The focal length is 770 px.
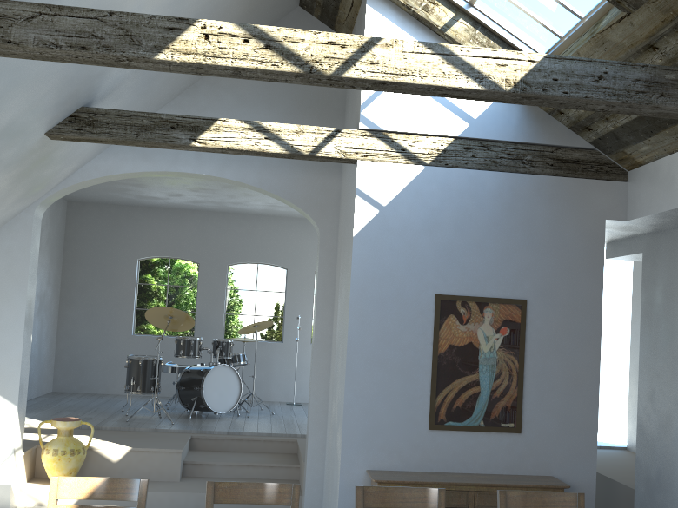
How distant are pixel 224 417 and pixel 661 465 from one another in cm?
550

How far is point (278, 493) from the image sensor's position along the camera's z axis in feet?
12.6

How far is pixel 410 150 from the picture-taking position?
19.9ft

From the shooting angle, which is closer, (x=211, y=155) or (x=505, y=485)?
(x=505, y=485)

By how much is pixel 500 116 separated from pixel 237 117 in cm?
248

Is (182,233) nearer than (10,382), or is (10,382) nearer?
(10,382)

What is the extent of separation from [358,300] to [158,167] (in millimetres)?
2450

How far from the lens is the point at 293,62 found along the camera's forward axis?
4014 mm

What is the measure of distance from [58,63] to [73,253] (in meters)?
7.48

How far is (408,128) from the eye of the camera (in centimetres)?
607

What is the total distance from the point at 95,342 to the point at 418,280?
7.48 meters

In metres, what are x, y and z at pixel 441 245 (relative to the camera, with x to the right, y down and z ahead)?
(0.80, -0.07, 6.02)

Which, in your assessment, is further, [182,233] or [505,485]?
[182,233]

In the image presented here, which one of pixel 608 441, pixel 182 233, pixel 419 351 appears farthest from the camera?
pixel 182 233

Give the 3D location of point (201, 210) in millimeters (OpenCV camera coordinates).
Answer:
(-2168, -683, 12220)

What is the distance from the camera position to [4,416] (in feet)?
22.3

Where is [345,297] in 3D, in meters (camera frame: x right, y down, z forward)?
(0.05, 0.35, 6.22)

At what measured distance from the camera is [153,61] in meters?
3.96

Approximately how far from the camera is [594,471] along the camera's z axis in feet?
19.7

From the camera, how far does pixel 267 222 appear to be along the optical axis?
12351mm

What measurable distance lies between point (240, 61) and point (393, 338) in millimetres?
2702

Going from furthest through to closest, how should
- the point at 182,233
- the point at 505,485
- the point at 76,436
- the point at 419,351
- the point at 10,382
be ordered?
the point at 182,233
the point at 76,436
the point at 10,382
the point at 419,351
the point at 505,485

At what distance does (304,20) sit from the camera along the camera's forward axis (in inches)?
290
